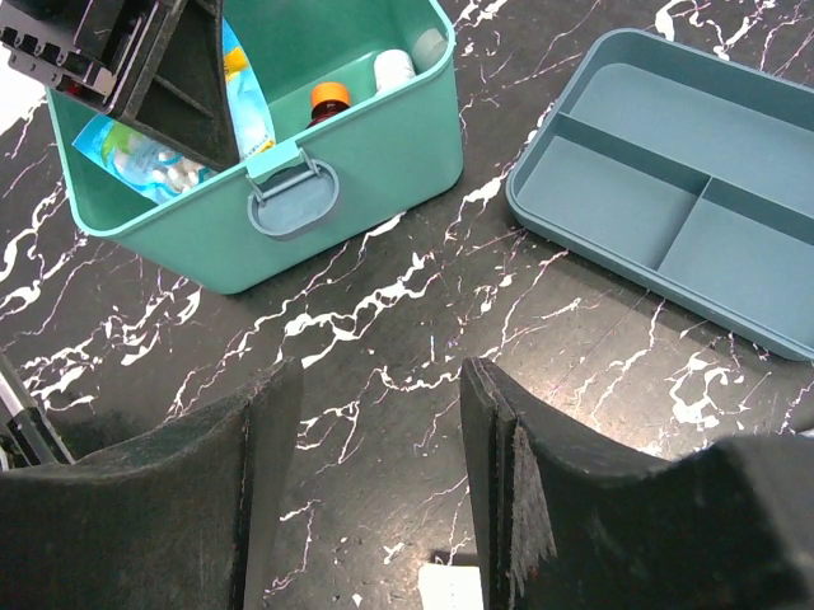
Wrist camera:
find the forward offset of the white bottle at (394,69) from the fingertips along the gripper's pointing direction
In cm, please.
26.7 cm along the approach axis.
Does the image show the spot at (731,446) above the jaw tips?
No.
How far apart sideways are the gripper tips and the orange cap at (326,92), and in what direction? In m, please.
0.045 m left.
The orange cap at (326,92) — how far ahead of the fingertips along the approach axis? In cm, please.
Looks like 26.1 cm.
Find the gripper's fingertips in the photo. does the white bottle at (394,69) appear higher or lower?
In the photo, the white bottle at (394,69) appears higher than the gripper's fingertips.
